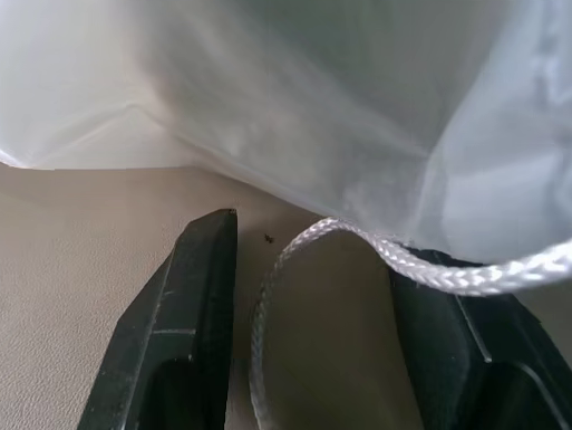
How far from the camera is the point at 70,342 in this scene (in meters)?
0.088

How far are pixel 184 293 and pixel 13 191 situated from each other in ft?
0.228

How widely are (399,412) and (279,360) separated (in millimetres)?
23

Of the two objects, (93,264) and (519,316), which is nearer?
(519,316)

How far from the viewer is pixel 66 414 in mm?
80

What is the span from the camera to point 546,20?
0.096 metres

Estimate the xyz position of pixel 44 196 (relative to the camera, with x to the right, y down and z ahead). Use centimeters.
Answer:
(-6.1, -0.5, 10.8)

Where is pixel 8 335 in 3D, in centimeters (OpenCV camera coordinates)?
(-5.7, 2.5, 8.8)

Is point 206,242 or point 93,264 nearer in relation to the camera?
point 206,242

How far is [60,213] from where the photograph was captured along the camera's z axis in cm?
10.5

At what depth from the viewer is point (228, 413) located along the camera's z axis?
0.080 metres

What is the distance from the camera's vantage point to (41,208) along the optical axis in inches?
4.16

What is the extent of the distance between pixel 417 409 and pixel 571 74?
0.074 m

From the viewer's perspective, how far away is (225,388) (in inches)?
2.97

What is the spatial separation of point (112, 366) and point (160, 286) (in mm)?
15

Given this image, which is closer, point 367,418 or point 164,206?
point 367,418

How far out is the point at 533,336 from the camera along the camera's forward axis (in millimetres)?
64

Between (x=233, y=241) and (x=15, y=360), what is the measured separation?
5.2 cm

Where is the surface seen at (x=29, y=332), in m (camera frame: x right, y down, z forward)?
(-0.053, 0.024, 0.089)

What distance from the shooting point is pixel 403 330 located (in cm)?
7.7

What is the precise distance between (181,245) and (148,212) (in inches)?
1.21
